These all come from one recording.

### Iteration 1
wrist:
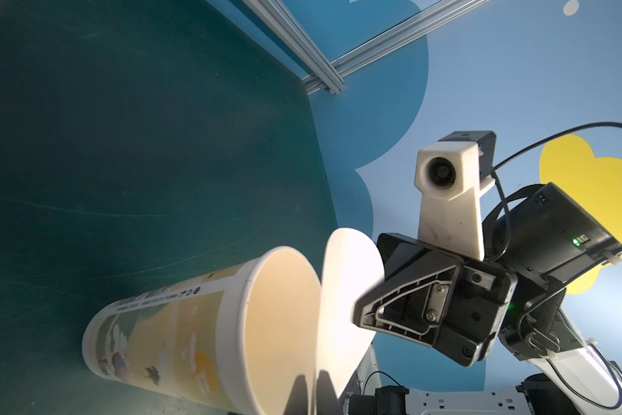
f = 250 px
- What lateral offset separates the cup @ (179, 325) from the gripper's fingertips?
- 6.9 cm left.
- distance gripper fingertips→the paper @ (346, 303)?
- 5.3 cm.

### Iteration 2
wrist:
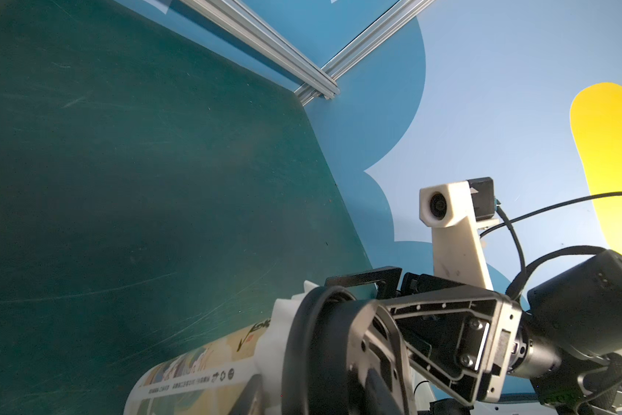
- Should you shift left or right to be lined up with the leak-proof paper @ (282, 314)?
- Left.
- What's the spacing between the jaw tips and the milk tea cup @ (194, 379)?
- 6.8 cm.

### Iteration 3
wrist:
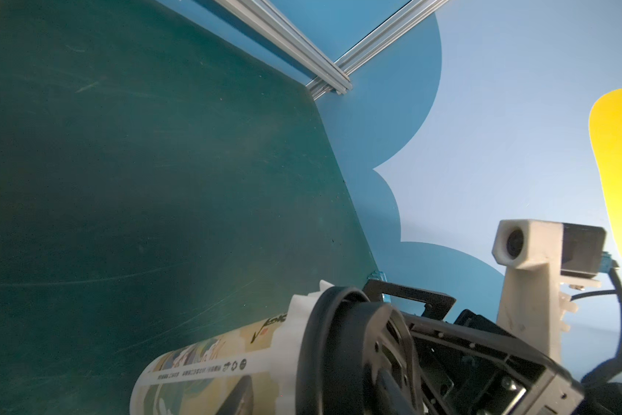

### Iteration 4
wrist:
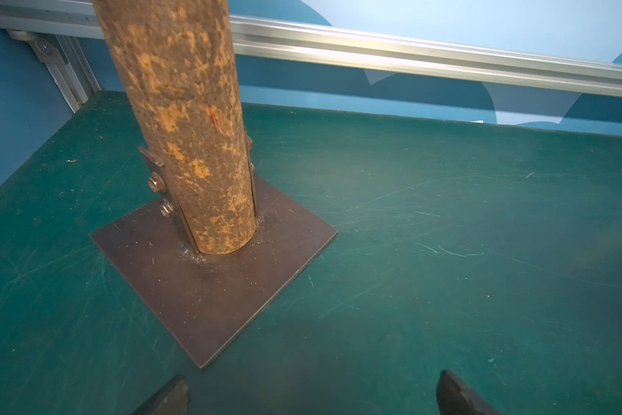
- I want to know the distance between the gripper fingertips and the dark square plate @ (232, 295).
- 9.8 cm.
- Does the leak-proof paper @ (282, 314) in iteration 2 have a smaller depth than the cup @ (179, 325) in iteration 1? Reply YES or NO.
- YES.
